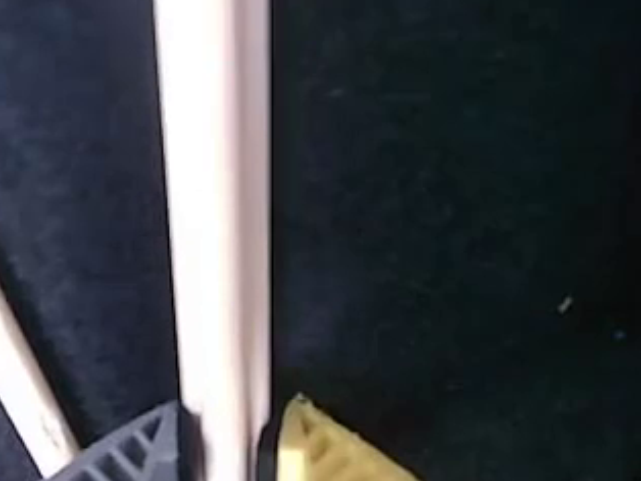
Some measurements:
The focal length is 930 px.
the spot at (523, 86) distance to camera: 10 centimeters
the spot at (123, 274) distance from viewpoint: 12 centimeters
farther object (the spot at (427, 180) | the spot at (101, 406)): The spot at (101, 406)
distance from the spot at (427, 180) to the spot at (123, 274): 4 centimeters
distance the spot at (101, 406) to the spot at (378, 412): 4 centimeters
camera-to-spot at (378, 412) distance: 13 centimeters
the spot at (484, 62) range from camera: 10 centimeters
